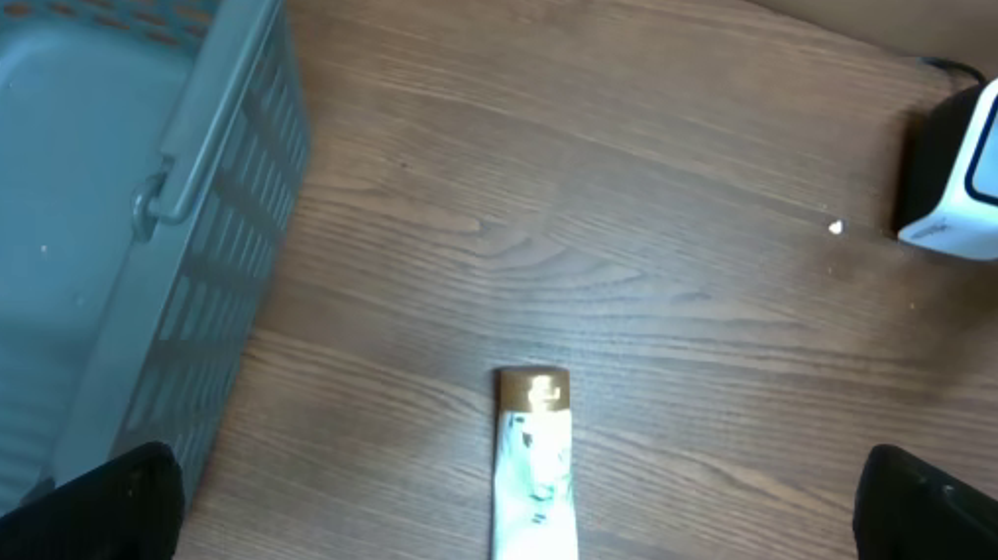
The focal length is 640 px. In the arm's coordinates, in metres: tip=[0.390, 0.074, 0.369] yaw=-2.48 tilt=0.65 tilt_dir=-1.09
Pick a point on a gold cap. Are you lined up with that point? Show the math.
Gold cap: at (531, 388)
Spot straight below the gripper: (436, 394)
Error right in the image: about 0.063 m
Error up in the image: about 0.006 m
Image right, in the arm's axes = (cos(yaw), sin(yaw)) = (cos(-2.48), sin(-2.48)) = (-0.789, -0.614)
Image up, in the arm's axes = (-sin(yaw), cos(yaw)) = (0.614, -0.789)
Move = error right * image right + error up * image up = 0.063 * (-0.789, -0.614) + 0.006 * (0.614, -0.789) = (-0.046, -0.043) m
Goal = tip + move = (0.390, 0.074) + (-0.046, -0.043) = (0.344, 0.031) m
Distance to move = sqrt((-0.046)^2 + (-0.043)^2) = 0.063 m
Lined up (within 0.02 m)? 0.063 >= 0.02, so no
